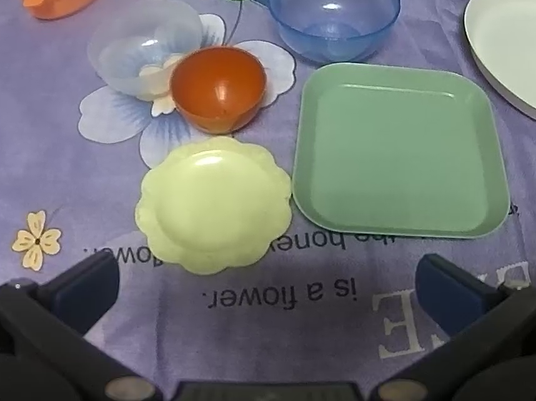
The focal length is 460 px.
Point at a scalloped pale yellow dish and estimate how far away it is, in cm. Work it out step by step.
Location: (213, 206)
Opposite edges: (136, 223), (290, 188)
Span in pixels = √((290 - 136)² + (223 - 188)²) = 158 px
Actual span ≈ 9.9 cm
Depth = focal length · actual span / span in pixels = 460 · 9.9 / 158 = 28.8 cm
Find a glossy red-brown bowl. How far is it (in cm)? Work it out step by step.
Location: (217, 85)
Opposite edges: (170, 90), (264, 90)
Span in pixels = 264 - 170 = 94 px
Actual span ≈ 6.3 cm
Depth = focal length · actual span / span in pixels = 460 · 6.3 / 94 = 30.8 cm
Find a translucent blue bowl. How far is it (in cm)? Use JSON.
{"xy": [335, 12], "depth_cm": 39.7}
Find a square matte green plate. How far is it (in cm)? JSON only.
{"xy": [397, 150], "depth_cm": 30.6}
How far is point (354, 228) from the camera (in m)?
0.271
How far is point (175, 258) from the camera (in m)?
0.263
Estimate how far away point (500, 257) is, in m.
0.252
